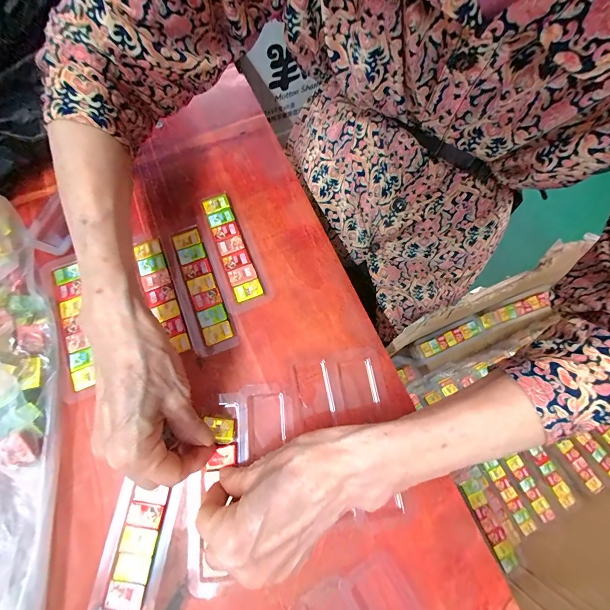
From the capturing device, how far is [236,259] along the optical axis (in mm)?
289

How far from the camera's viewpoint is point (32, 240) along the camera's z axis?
292mm

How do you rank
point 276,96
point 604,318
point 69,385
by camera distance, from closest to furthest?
point 604,318 → point 69,385 → point 276,96

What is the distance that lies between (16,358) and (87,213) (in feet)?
0.512

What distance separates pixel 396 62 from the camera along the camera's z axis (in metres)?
0.227

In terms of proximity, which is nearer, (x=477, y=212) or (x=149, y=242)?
(x=149, y=242)

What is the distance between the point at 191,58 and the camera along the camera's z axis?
230 mm

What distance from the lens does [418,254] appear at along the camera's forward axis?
36.9 cm

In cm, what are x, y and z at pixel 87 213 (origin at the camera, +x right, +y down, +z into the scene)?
(-14.2, -5.9, 19.2)

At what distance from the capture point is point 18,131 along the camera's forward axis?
291 millimetres

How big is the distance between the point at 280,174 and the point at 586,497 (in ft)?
2.424

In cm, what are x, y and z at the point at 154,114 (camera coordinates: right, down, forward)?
(-14.9, -18.9, 29.2)

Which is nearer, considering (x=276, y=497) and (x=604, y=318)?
(x=276, y=497)

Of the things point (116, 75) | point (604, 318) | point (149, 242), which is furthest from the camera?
point (149, 242)

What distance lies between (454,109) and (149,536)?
40.2cm

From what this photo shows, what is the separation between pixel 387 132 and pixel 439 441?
29.6cm

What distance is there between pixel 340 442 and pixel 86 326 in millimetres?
172

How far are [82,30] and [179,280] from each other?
0.607 feet

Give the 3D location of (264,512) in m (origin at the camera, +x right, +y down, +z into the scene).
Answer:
(-0.022, 0.114, 0.162)

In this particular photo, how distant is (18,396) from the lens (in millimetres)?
235

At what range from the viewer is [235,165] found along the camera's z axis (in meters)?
0.329

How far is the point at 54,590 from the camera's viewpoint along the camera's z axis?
21.8cm

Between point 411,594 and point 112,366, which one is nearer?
point 112,366
